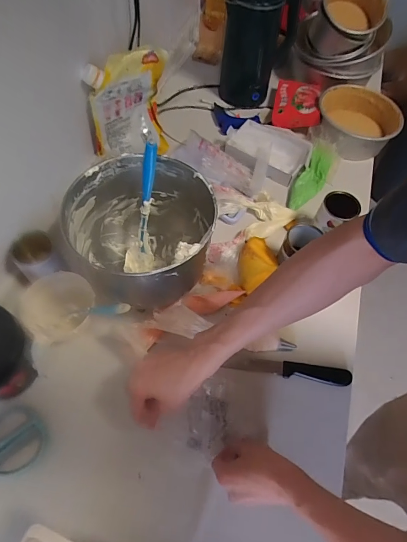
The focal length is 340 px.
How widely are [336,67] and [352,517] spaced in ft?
3.447

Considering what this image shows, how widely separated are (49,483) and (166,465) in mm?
174

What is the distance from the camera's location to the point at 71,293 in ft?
2.012

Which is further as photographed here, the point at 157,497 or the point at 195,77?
the point at 195,77

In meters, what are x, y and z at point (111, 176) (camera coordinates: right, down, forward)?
(-0.155, -0.160, 0.576)

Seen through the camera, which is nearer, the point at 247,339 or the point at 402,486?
the point at 247,339

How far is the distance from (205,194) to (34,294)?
342 mm

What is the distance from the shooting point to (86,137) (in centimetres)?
78.8

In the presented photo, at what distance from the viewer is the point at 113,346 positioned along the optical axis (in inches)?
23.91

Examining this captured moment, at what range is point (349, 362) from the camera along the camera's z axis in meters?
0.609

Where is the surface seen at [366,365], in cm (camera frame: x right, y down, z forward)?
(66.6, 38.9, 139.6)

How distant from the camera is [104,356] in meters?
0.609

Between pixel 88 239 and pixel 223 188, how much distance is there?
30.5cm

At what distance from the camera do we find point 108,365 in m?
0.601

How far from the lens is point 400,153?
4.821 ft

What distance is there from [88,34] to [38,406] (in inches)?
29.85

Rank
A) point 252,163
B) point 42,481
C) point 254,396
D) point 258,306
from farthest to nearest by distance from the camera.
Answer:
point 252,163 > point 254,396 > point 42,481 > point 258,306

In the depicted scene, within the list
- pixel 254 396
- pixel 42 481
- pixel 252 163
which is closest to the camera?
pixel 42 481

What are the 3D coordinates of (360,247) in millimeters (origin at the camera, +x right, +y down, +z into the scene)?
(164, -25, 357)

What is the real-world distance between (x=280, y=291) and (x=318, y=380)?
288 mm

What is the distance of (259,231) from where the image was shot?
73.9 centimetres

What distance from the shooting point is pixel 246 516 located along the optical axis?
51.0 centimetres
